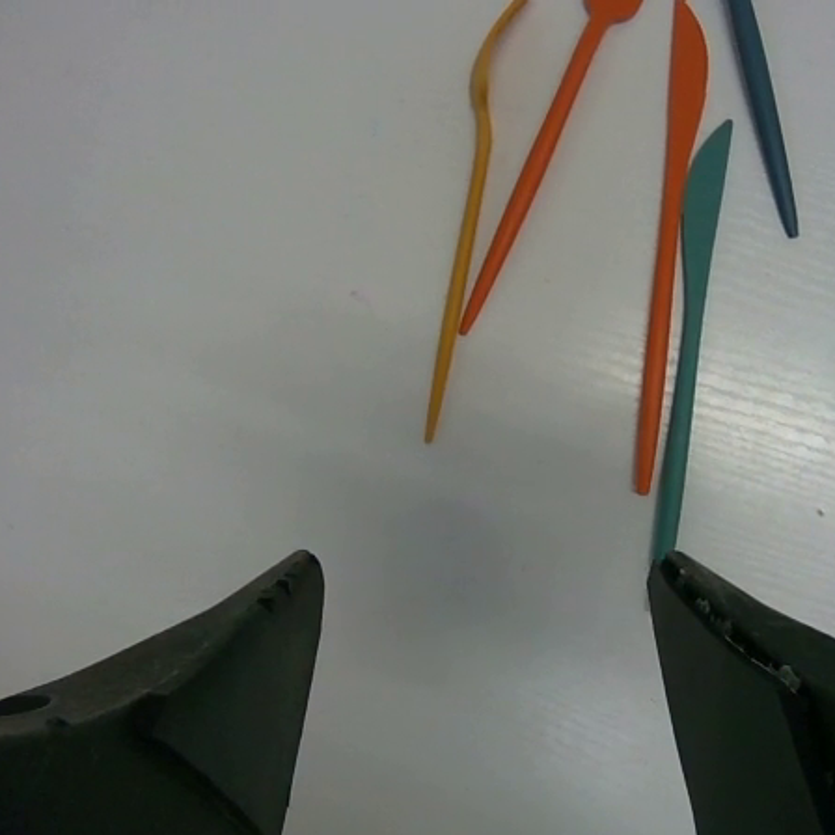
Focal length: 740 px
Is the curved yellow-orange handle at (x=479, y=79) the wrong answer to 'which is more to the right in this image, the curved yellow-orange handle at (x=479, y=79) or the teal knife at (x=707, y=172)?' yes
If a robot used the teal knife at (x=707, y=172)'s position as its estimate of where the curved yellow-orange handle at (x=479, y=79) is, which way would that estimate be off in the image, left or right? right
